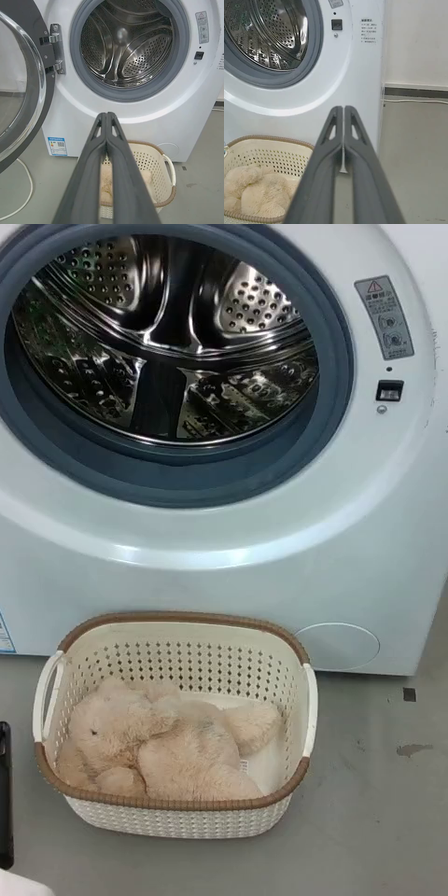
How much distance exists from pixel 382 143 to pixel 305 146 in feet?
1.08

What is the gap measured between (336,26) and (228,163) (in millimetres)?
504

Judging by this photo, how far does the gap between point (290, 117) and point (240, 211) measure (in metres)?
0.27

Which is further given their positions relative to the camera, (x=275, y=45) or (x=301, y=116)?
(x=275, y=45)

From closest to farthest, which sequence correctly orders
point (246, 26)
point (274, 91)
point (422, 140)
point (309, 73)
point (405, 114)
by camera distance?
point (309, 73), point (274, 91), point (246, 26), point (422, 140), point (405, 114)

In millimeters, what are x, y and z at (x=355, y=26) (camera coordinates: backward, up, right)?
(-399, 167, 37)

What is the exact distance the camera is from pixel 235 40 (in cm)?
61.0

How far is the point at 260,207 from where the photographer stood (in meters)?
0.53

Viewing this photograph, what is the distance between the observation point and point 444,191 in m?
0.63

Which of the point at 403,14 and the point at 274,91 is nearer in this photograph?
the point at 274,91

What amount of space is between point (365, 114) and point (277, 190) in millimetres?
305

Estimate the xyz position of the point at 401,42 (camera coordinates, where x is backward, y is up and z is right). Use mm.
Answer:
(-910, 311, 290)

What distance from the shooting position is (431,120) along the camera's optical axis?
90.2 cm

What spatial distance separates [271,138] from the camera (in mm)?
648

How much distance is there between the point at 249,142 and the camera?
661 mm

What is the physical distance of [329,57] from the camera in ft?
1.55

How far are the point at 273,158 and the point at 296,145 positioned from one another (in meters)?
0.11

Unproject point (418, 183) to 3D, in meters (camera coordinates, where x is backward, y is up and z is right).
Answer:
(-0.663, -0.221, 0.256)

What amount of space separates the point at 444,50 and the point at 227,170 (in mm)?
941

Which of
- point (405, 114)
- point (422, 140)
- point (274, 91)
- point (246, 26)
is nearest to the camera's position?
point (274, 91)

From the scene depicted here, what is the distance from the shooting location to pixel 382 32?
0.39 metres

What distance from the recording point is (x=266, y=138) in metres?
0.65

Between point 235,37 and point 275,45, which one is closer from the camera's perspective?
point 235,37
